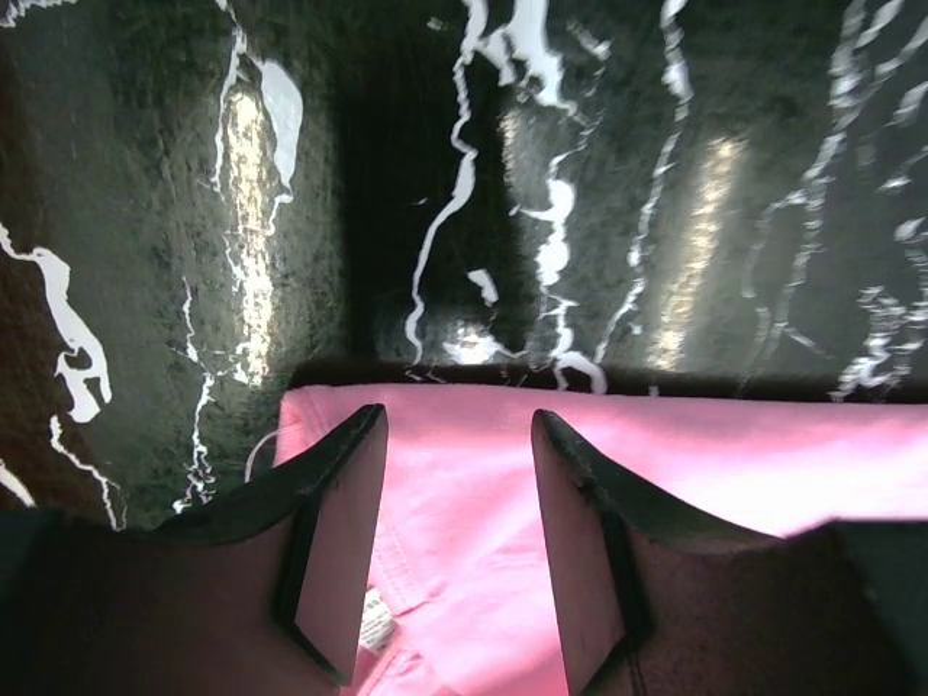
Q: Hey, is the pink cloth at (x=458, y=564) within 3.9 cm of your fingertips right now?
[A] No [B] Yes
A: A
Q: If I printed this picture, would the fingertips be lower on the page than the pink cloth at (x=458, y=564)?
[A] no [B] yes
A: A
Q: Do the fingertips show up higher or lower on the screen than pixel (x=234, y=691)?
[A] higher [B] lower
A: A
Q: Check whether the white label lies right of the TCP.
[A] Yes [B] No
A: B
